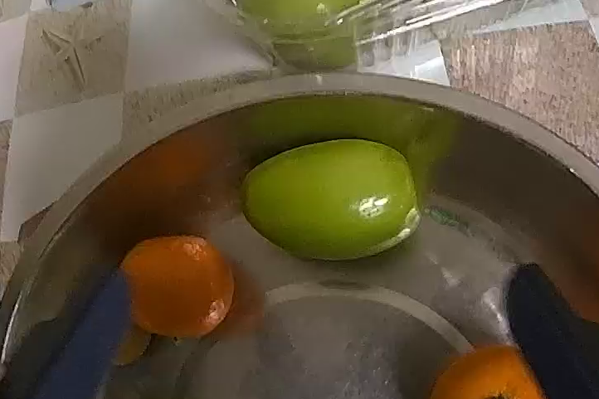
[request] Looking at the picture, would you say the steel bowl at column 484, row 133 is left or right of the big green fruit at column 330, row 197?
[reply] right
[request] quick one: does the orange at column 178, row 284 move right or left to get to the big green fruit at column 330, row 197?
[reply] right
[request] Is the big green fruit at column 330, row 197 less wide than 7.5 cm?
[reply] Yes
